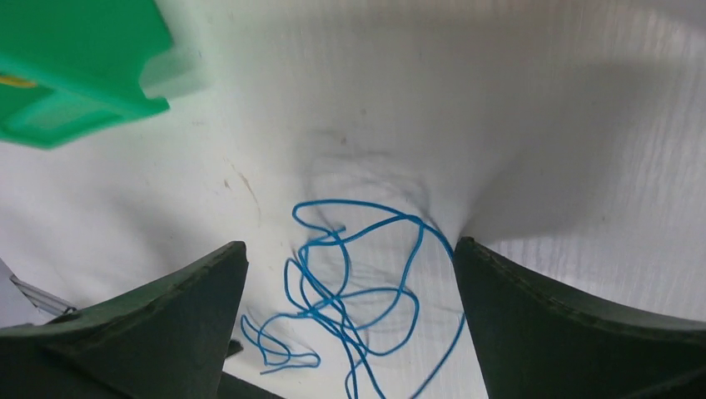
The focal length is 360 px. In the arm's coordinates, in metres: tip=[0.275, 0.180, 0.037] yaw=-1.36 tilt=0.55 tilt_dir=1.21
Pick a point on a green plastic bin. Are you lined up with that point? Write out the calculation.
Green plastic bin: pixel (79, 45)
Going straight down, the gripper lands at: (368, 213)
Gap right in the image ≈ -0.094 m
Gap up in the image ≈ 0.073 m
Image right, in the arm's axes = (cos(yaw), sin(yaw)) = (cos(-1.36), sin(-1.36)) = (0.209, -0.978)
Image up, in the arm's axes = (-sin(yaw), cos(yaw)) = (0.978, 0.209)
Move = gap right × image right + gap up × image up = -0.094 × (0.209, -0.978) + 0.073 × (0.978, 0.209) = (0.052, 0.107) m
New position = tip + move = (0.275, 0.180) + (0.052, 0.107) = (0.327, 0.287) m
Distance to move = √(0.052² + 0.107²) = 0.119 m
Lined up (within 0.02 m)? 0.119 ≥ 0.02, so no
